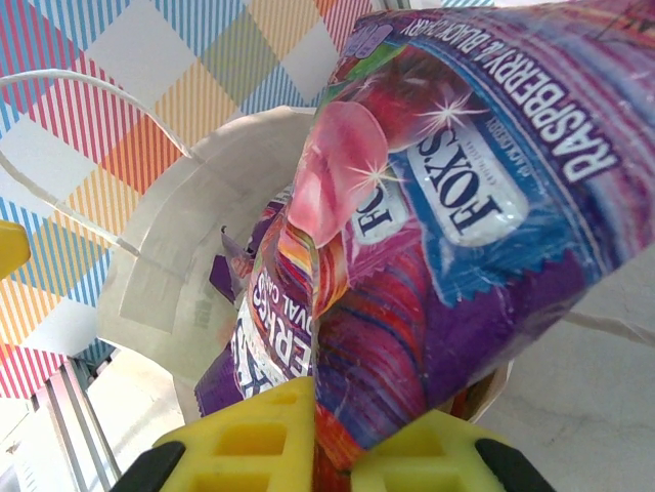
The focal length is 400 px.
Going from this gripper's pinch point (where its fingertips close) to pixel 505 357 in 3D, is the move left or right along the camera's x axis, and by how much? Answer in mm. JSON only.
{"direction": "right", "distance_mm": 24}

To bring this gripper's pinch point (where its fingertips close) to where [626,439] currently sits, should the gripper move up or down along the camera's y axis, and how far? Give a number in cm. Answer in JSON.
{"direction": "down", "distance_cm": 11.1}

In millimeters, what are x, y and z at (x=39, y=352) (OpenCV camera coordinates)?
(-397, 146, 558)

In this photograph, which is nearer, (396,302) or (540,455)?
(396,302)

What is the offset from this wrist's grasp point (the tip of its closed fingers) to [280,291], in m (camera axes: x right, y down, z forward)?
(-0.013, -0.023, 0.021)

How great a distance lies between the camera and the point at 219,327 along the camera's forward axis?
29.1 cm

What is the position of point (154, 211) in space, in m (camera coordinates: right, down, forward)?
(-0.108, -0.023, 0.256)

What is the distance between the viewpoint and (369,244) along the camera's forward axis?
6.7 cm

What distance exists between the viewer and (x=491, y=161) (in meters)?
0.061

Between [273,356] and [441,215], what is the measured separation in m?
0.073

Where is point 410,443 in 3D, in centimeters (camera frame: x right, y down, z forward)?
(1.5, 3.3, 6.8)

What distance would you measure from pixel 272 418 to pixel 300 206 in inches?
1.79

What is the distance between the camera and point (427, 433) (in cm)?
6.8

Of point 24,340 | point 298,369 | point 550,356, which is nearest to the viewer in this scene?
point 298,369

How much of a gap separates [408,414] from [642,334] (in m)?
0.371

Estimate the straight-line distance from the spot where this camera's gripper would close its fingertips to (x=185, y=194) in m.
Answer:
0.206

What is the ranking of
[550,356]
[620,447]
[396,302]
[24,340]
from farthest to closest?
[24,340] → [550,356] → [620,447] → [396,302]

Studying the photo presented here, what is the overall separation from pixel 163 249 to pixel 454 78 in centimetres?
23.2

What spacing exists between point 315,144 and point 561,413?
0.347 m

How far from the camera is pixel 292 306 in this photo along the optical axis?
4.26 inches

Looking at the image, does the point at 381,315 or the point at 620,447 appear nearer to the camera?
the point at 381,315

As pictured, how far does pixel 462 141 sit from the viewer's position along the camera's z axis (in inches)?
2.57

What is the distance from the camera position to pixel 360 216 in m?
0.071

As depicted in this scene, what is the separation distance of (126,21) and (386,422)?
0.493 meters

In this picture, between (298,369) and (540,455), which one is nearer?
(298,369)

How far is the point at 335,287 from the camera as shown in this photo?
7.0cm

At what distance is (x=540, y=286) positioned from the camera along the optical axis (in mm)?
52
